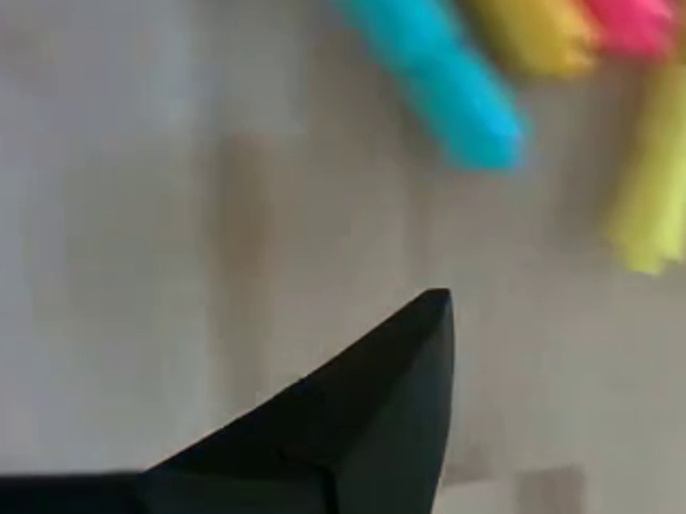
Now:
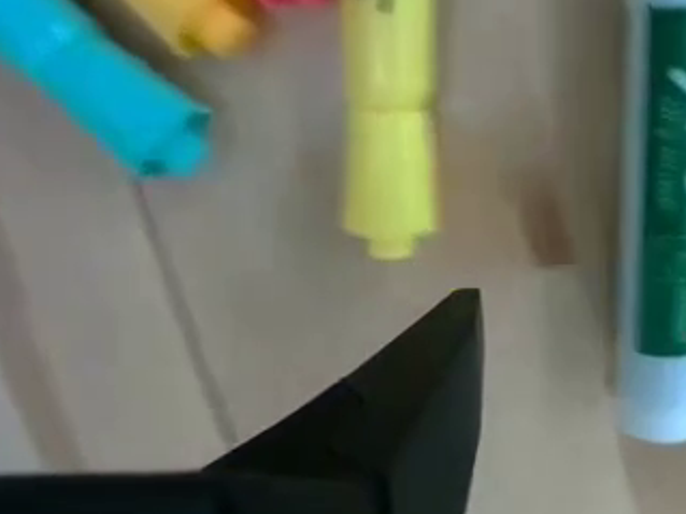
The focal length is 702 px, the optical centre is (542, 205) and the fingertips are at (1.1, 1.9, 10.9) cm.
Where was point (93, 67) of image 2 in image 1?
[460, 67]
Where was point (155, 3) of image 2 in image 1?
[529, 29]
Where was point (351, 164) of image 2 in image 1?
[637, 192]
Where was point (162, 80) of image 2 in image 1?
[502, 90]
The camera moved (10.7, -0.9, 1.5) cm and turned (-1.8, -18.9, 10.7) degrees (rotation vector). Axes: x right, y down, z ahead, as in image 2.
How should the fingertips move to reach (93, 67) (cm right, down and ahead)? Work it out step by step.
In image 1: (460, 67)
Lens distortion: small
Corrected for the turn = (460, 67) rotated by (1.8, 18.9, -10.7) degrees = (666, 38)
Shift in x = 666 − 93 = 573 px
Pixels from centre = 666 − 542 = 124 px
Depth = (focal length × move right − pixels from centre × move ahead) / shift = (702 × 10.7 − 124 × 1.5) / 573 = (7511.4 − 186) / 573 = 7325.4 / 573 = 12.8 cm
Right of the camera = (x − centre x) × depth / focal length = (93 − 542) × 12.8 / 702 = -8.2 cm
Down from the camera = (y − centre y) × depth / focal length = (67 − 205) × 12.8 / 702 = -2.5 cm
Offset = (right, down, depth) − fingertips = (-8.2, -2.5, 12.8) − (1.1, 1.9, 10.9) = (-9.3, -4.4, 1.9) cm
Between the fingers? no
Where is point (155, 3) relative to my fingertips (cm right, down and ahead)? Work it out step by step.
In image 1: (529, 29)
Lens distortion: small
Corrected for the turn = (529, 29) rotated by (1.8, 18.9, -10.7) degrees = (730, -19)
Shift in x = 730 − 155 = 575 px
Pixels from centre = 730 − 542 = 188 px
Depth = (focal length × move right − pixels from centre × move ahead) / shift = (702 × 10.7 − 188 × 1.5) / 575 = (7511.4 − 282) / 575 = 7229.4 / 575 = 12.6 cm
Right of the camera = (x − centre x) × depth / focal length = (155 − 542) × 12.6 / 702 = -6.9 cm
Down from the camera = (y − centre y) × depth / focal length = (3 − 205) × 12.6 / 702 = -3.6 cm
Offset = (right, down, depth) − fingertips = (-6.9, -3.6, 12.6) − (1.1, 1.9, 10.9) = (-8.0, -5.5, 1.7) cm
Between the fingers? no
